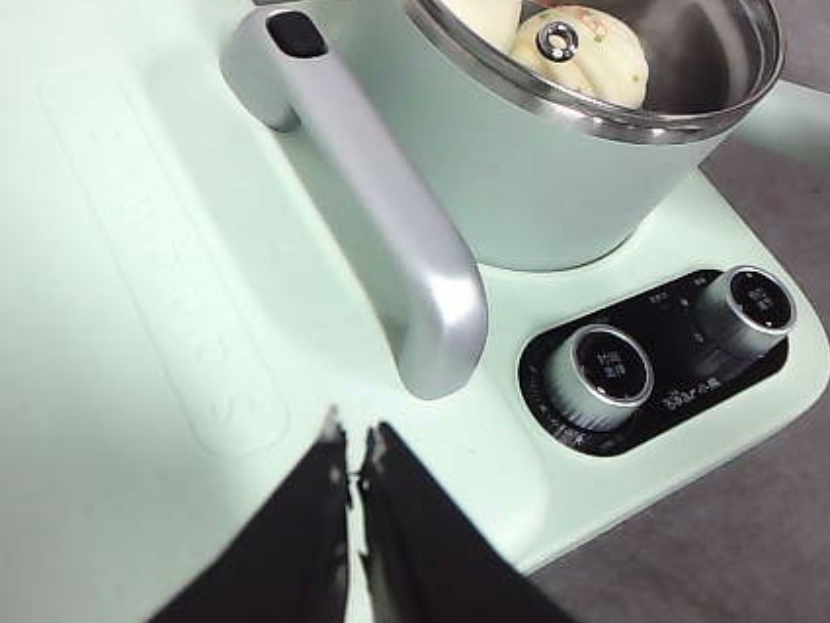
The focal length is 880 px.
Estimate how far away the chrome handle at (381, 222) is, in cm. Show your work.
Actual size: about 13.7 cm
Endpoints: (256, 8), (470, 372)
Size in the image = sqrt((470 - 256)^2 + (372 - 8)^2) = 422 px
Distance = focal length * actual size / size in the image = 880 * 13.7 / 422 = 28.6 cm
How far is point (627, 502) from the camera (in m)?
0.30
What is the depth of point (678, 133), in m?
0.29
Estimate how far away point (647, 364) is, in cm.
31.8
